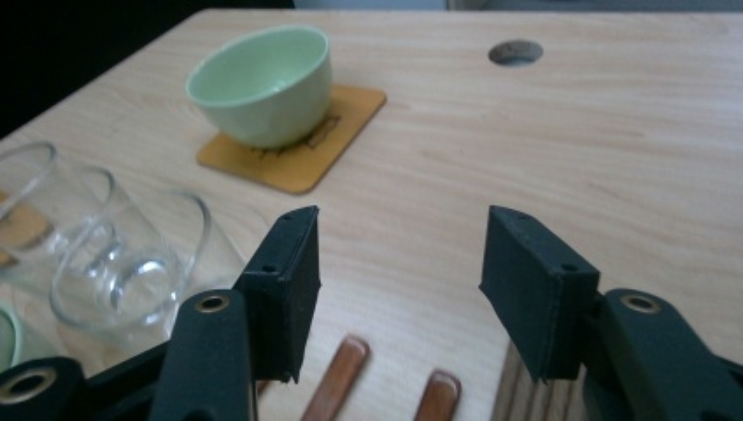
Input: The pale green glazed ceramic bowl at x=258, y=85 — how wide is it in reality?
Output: Approximately 0.118m.
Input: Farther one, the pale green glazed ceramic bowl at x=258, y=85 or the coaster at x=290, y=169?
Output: The pale green glazed ceramic bowl.
